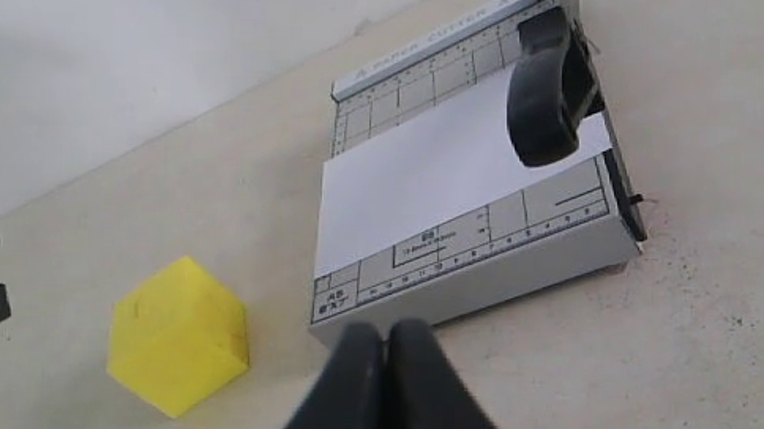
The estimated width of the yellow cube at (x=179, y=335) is 9 cm.
